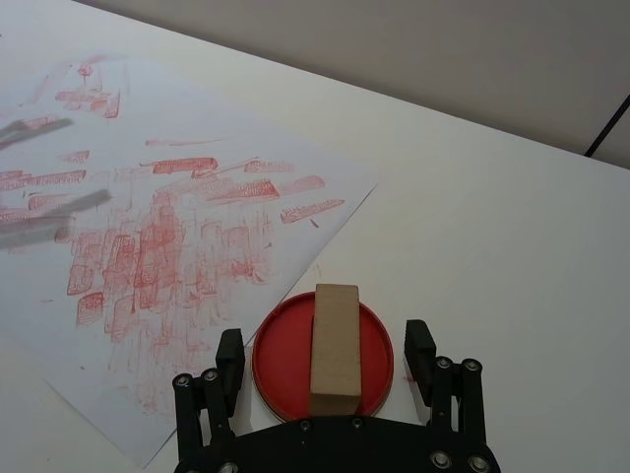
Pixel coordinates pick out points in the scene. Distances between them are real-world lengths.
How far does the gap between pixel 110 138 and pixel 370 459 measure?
283mm

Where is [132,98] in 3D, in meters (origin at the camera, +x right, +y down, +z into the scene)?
(-0.150, -0.114, 0.317)

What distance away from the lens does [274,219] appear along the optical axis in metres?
0.246

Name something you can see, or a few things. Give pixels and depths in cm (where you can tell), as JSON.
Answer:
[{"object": "stamp", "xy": [336, 347]}, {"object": "white tabletop", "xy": [491, 197], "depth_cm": 25.4}]

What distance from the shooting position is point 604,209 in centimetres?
24.5

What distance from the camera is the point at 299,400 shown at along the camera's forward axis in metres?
0.169

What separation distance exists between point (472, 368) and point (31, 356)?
20.6 cm

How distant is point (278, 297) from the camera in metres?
0.212

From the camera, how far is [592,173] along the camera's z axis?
26.0 cm

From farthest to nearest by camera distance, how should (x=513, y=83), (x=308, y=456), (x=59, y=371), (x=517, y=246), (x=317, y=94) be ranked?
(x=317, y=94) > (x=513, y=83) > (x=517, y=246) > (x=59, y=371) > (x=308, y=456)

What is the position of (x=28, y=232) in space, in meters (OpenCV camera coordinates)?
(-0.177, -0.003, 0.237)

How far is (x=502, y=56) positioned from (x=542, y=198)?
104 millimetres

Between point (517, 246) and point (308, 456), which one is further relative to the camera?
point (517, 246)

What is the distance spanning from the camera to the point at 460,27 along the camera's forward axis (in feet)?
0.884

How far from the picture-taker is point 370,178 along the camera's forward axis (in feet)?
0.874

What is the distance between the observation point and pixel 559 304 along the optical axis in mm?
212

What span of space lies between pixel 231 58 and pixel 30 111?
17.0cm
